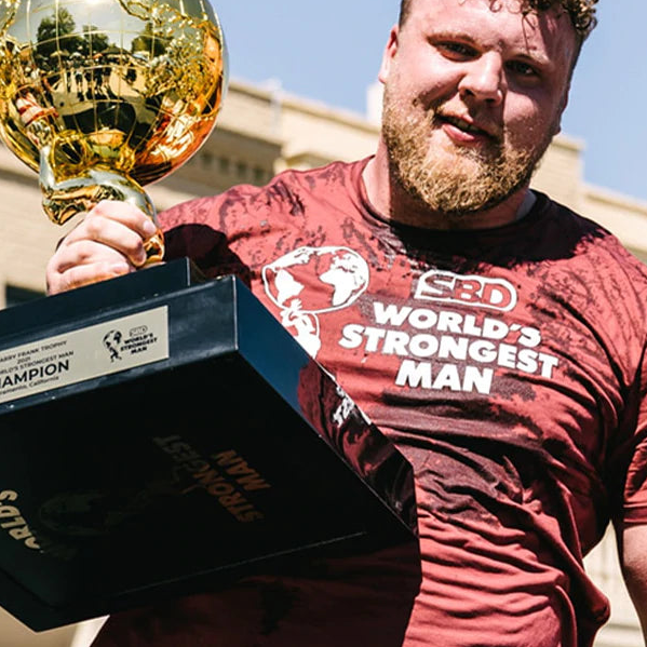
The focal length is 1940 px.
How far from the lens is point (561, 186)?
51.7 feet

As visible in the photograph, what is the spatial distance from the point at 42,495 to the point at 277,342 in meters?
0.41

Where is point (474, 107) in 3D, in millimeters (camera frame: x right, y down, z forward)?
(222, -317, 2852)

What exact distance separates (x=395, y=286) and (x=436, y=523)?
0.38 m

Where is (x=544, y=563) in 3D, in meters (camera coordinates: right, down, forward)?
(0.31, 0.34, 2.74)

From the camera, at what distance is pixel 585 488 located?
2825 mm

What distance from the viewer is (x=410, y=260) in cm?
290

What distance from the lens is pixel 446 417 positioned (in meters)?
2.75

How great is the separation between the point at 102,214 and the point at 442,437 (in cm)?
59

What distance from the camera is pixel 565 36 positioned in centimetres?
294

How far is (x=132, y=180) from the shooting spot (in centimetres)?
270

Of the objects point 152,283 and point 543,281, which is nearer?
point 152,283

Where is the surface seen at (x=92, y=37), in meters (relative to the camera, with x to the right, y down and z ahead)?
(-0.31, -0.39, 2.62)

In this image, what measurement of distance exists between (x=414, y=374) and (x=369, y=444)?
320 millimetres

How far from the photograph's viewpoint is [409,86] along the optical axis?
9.60 feet

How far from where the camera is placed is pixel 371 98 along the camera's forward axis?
16318mm

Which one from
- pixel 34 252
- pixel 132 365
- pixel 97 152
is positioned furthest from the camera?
pixel 34 252

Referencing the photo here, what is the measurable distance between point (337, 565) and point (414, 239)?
0.55 metres

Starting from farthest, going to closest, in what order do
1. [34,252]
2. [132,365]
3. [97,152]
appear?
[34,252], [97,152], [132,365]

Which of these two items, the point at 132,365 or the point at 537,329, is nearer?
the point at 132,365

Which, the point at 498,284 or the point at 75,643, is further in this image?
the point at 75,643

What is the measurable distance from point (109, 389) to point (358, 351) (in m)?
0.59

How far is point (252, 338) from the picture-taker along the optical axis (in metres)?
2.25
